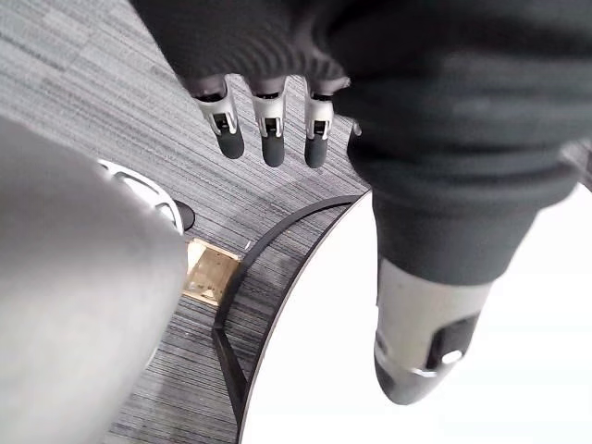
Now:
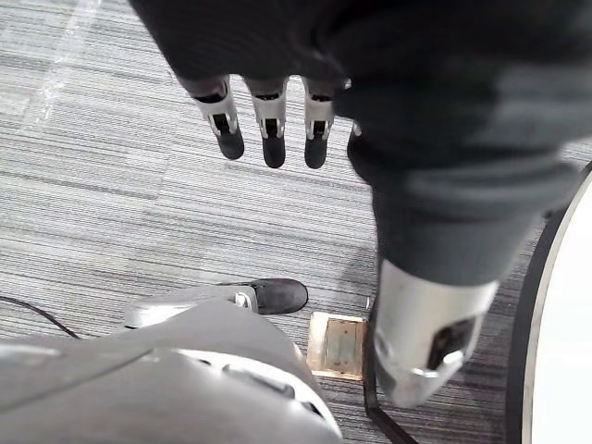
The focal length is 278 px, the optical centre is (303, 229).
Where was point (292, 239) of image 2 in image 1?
[198, 166]
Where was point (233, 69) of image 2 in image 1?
on the gripper
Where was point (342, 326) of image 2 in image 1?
[217, 257]
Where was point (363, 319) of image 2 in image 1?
[238, 257]
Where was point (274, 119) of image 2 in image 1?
on the gripper
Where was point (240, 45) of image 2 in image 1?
on the gripper
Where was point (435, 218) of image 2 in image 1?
on the gripper
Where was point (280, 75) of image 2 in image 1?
on the gripper
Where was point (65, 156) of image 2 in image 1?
out of view
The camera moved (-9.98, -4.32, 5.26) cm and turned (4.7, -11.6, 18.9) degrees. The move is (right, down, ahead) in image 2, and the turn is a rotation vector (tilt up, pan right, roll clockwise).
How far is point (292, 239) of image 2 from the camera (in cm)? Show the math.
In image 1: (198, 166)
Lens distortion: small
Without the rotation = (198, 166) rotated by (-4.7, 11.6, -18.9) degrees = (248, 218)
Disparity in x = 248 - 292 = -44 px
Pixels from centre = 248 - 303 = -55 px
Depth = (focal length * move right - pixels from centre * move ahead) / disparity = (278 * (-9.98) - (-55) * 5.26) / (-44) = (-2774.44 - (-289.3)) / (-44) = -2485.14 / (-44) = 56.5 cm
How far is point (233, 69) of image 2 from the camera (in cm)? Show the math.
In image 1: it moves with the camera, so can't triangulate
Depth: about 8.2 cm
